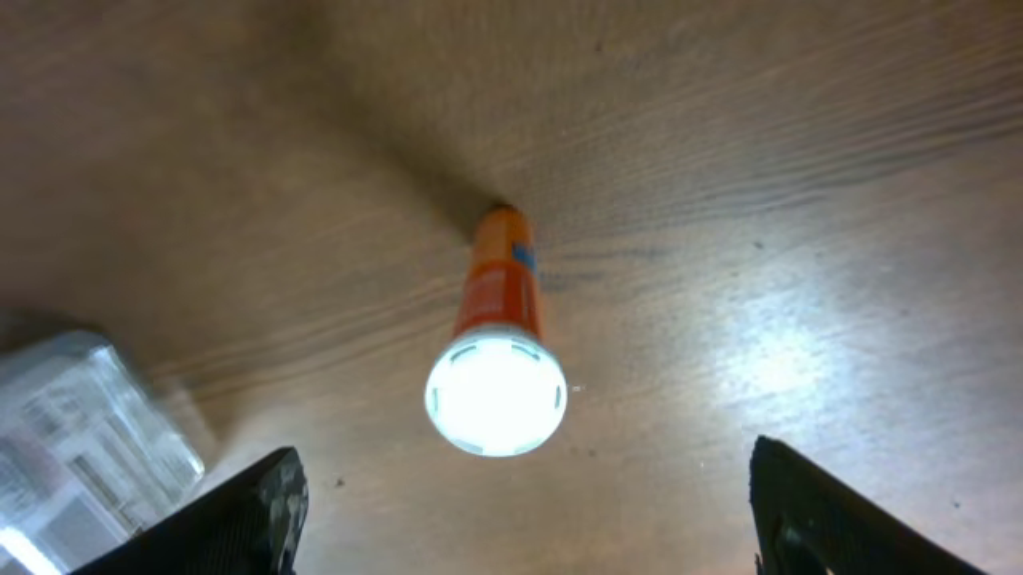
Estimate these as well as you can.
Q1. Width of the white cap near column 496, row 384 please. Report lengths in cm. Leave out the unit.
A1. 3.3

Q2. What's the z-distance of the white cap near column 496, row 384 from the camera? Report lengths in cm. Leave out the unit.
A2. 12.4

